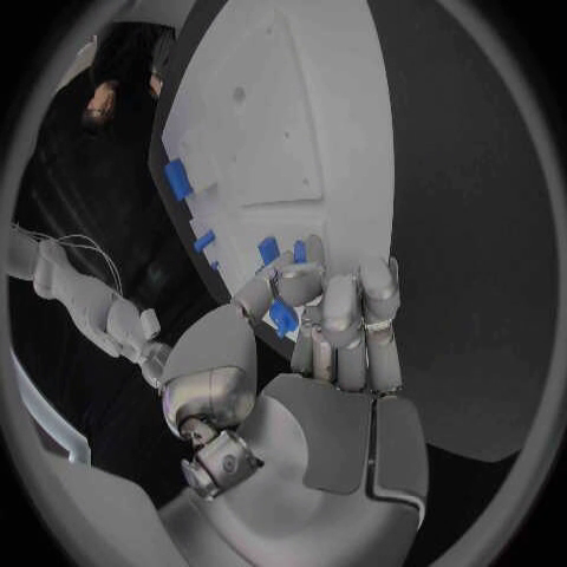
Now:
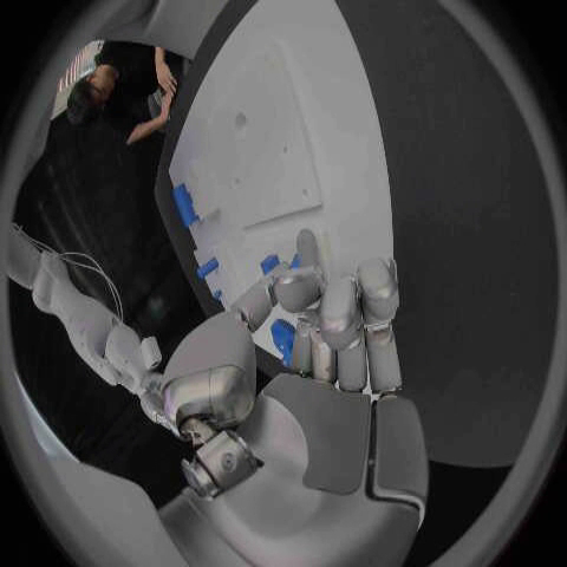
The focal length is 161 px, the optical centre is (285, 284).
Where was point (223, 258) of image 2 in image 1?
[220, 231]
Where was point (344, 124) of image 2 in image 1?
[354, 114]
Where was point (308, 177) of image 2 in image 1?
[311, 166]
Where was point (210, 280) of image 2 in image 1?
[208, 252]
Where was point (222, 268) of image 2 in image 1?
[219, 241]
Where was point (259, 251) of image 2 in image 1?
[257, 230]
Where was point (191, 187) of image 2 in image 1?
[186, 159]
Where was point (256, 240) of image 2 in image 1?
[255, 220]
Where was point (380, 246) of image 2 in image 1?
[381, 245]
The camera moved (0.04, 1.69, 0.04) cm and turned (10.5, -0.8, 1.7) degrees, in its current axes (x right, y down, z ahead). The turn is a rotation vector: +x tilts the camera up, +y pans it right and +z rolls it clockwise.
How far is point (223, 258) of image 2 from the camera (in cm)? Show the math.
In image 1: (220, 231)
Lens distortion: too large to triangulate
Estimated depth ≈ 25.2 cm
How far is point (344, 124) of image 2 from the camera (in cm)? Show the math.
In image 1: (354, 114)
Lens distortion: too large to triangulate
Estimated depth ≈ 8.2 cm
